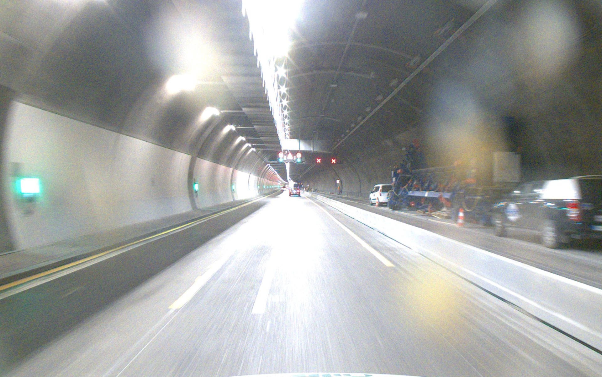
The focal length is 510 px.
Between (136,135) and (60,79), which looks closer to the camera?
(60,79)

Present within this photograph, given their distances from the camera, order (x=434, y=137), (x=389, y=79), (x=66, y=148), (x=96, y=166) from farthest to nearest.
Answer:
(x=434, y=137) > (x=389, y=79) > (x=96, y=166) > (x=66, y=148)

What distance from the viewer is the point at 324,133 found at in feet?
189

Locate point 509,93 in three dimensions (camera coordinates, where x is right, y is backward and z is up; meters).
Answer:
(8.53, -21.22, 3.66)

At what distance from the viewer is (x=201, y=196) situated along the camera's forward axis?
32.6 m

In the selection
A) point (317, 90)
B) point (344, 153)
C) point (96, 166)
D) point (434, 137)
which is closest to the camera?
point (96, 166)

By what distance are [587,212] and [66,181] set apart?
13.4 m

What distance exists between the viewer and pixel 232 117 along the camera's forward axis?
107 feet

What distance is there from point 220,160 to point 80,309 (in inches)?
1333

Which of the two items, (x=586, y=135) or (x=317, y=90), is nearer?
(x=586, y=135)

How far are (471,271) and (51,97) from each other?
9.87 m

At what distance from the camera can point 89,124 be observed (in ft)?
46.9

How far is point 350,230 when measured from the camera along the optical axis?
1827 cm

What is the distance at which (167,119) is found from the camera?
830 inches

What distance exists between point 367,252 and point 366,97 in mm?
25455

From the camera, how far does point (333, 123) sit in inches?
2107

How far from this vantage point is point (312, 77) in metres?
31.6

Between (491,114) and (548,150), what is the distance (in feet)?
12.2

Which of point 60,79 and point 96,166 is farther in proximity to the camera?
point 96,166

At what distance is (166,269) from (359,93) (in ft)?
92.7

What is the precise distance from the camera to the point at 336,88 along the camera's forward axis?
35.7 m

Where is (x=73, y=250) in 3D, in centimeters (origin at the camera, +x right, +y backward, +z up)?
(-510, -1109, -136)

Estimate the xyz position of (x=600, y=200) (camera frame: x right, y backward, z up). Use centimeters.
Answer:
(734, -1262, -36)
